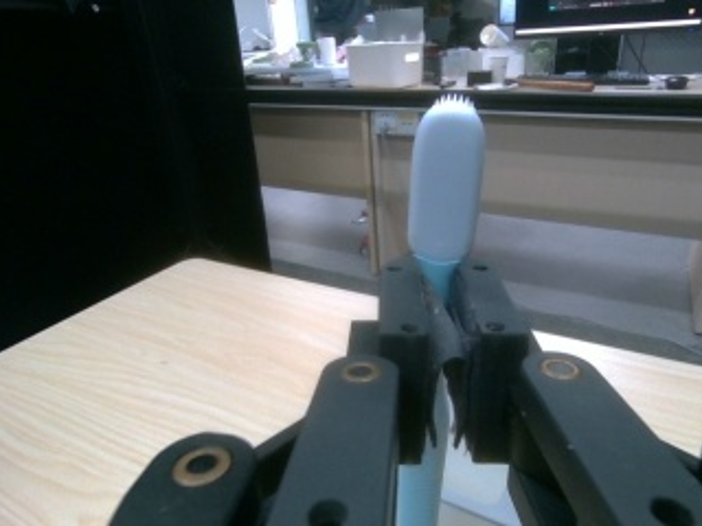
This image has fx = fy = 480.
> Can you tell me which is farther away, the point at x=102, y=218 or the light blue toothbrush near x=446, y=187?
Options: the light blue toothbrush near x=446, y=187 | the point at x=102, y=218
the point at x=102, y=218
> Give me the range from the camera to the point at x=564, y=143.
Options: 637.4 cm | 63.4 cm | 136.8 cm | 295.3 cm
136.8 cm
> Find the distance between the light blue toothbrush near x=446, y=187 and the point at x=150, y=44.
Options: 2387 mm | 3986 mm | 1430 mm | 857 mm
1430 mm
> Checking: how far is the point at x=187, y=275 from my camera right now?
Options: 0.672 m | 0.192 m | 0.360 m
0.672 m
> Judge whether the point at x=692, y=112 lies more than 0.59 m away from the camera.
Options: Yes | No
Yes
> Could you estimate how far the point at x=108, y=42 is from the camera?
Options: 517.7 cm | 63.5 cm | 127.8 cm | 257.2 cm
127.8 cm
